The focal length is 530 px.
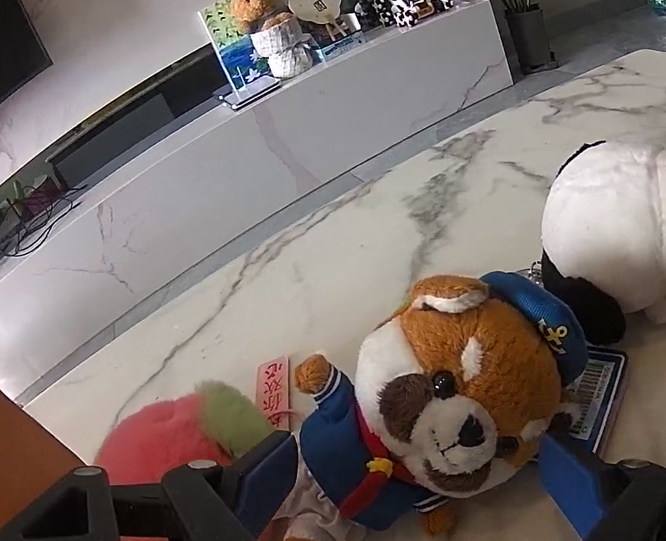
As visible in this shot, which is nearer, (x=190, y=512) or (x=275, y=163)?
(x=190, y=512)

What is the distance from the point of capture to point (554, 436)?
11.8 centimetres

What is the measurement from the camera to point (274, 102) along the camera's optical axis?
1321 mm

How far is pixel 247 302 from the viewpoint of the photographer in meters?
0.36

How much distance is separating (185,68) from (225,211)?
1.590ft

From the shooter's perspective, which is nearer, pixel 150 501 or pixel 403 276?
pixel 150 501

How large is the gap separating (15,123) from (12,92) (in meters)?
0.15

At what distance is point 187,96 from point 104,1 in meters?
0.41

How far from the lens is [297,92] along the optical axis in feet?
4.37

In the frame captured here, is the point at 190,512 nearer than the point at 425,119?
Yes

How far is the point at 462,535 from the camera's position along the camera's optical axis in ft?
0.56

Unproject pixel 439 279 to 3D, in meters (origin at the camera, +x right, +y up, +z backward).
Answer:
(0.033, -0.003, -0.163)

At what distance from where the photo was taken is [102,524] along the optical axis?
71 millimetres

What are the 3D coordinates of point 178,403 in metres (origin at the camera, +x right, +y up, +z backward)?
(-0.066, -0.053, -0.209)

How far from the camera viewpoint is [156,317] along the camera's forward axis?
1.325 feet

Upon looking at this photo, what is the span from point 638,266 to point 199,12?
1513 millimetres

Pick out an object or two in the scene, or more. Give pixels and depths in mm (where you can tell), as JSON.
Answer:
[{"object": "brown-and-white sailor plush", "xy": [455, 401], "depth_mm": 145}, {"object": "pink strawberry plush", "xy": [166, 458]}, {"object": "marble table", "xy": [349, 267], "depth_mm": 339}, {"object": "barcode tag", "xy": [596, 401], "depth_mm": 179}]

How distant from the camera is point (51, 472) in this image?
0.754ft
